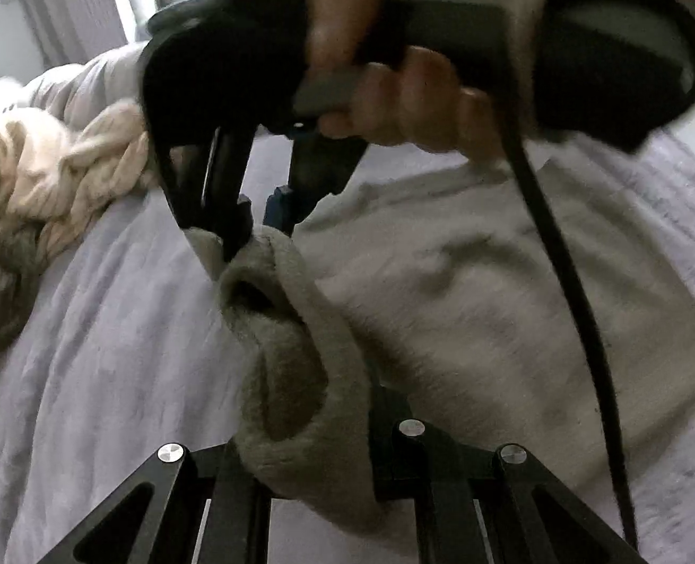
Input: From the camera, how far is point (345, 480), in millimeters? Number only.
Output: 70
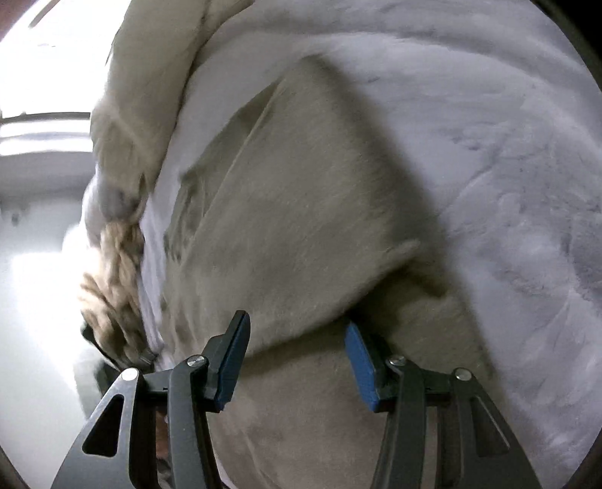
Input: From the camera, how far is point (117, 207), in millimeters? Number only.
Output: 469
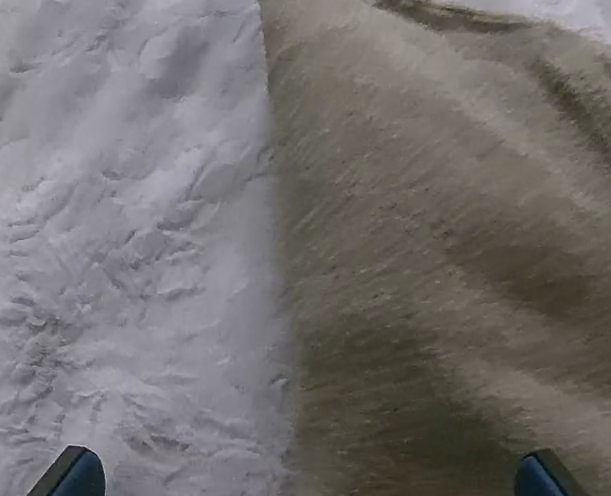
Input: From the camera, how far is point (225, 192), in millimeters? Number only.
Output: 206
